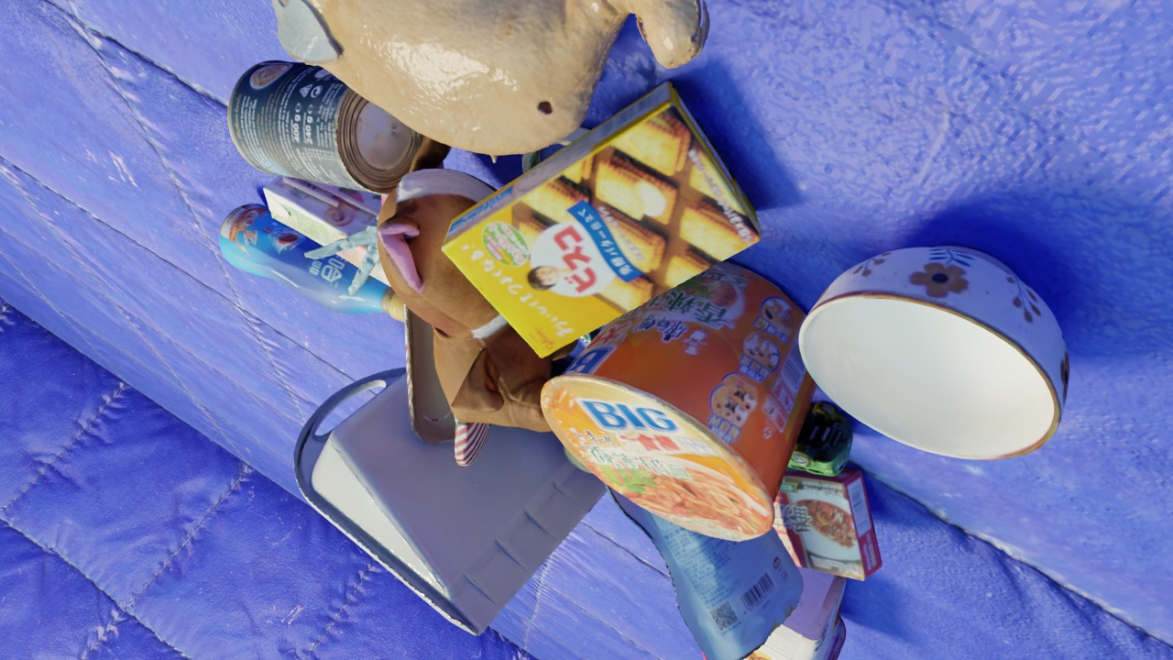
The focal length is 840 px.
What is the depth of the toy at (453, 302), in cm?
53.1
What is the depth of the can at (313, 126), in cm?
53.3
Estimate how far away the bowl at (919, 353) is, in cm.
38.5
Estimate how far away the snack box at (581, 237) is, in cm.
43.1
